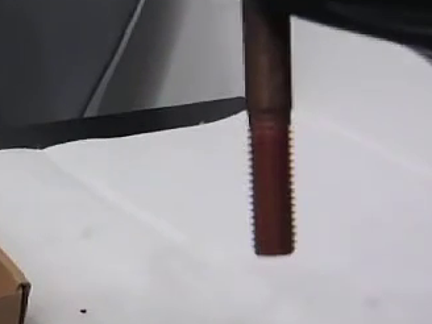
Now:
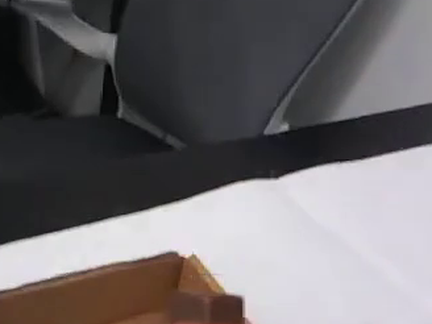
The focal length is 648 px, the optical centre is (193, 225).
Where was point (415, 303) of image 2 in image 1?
[137, 219]
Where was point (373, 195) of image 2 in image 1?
[124, 158]
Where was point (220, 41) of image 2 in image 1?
[30, 73]
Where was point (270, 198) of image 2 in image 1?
[31, 160]
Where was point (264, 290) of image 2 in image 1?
[7, 215]
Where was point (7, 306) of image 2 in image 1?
out of view
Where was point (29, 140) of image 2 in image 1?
out of view
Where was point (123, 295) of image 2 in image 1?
out of view
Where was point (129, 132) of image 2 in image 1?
out of view
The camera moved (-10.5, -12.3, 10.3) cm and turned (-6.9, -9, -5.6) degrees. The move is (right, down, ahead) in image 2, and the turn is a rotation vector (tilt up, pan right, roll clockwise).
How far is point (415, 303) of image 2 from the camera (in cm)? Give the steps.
Match in image 1: (137, 219)
Lens distortion: small
Without the rotation = (137, 219) rotated by (6.9, 9, 5.6) degrees = (244, 140)
Parallax in x = 244 − 415 = -171 px
Pixels from centre = 244 − 193 = 51 px
Depth = (focal length × move right − pixels from centre × move ahead) ÷ parallax = (648 × (-10.5) − 51 × 10.3) ÷ (-171) = (-6804 − 525.3) ÷ (-171) = -7329.3 ÷ (-171) = 42.9 cm
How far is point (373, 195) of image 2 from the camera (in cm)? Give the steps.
Match in image 1: (124, 158)
Lens distortion: small
Without the rotation = (124, 158) rotated by (6.9, 9, 5.6) degrees = (237, 77)
Parallax in x = 237 − 373 = -136 px
Pixels from centre = 237 − 193 = 44 px
Depth = (focal length × move right − pixels from centre × move ahead) ÷ parallax = (648 × (-10.5) − 44 × 10.3) ÷ (-136) = (-6804 − 453.2) ÷ (-136) = -7257.2 ÷ (-136) = 53.4 cm
